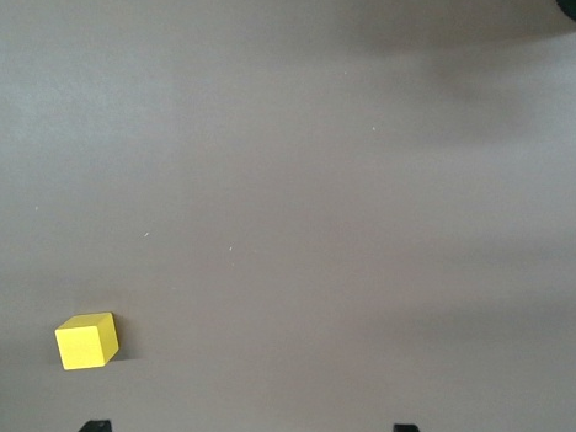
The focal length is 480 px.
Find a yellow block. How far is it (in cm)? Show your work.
Position in the image: (86, 340)
Edge pixels: (59, 347), (115, 335)
Apparent span = sqrt((115 - 59)^2 + (347 - 335)^2) = 57 px
True span: about 6.2 cm
Distance from the camera = focal length * true span / apparent span = 480 * 6.2 / 57 = 52.2 cm
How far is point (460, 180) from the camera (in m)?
0.534
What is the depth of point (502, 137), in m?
0.522
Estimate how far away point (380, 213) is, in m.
0.544
